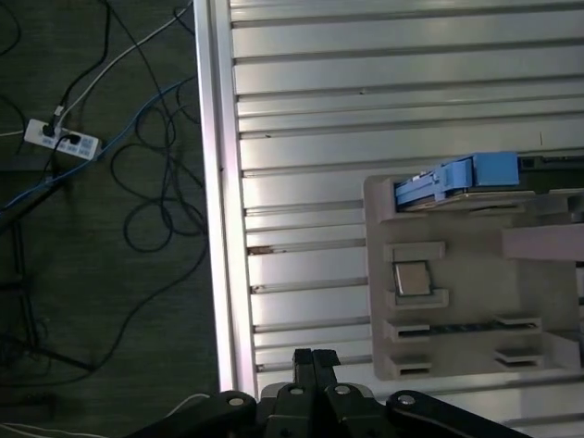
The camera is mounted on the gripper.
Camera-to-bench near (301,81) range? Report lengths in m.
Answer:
approx. 0.387 meters
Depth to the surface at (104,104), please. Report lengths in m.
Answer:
approx. 1.220 meters
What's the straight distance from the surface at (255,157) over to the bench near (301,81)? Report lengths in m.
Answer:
approx. 0.094 meters
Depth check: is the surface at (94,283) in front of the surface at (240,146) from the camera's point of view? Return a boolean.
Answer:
false
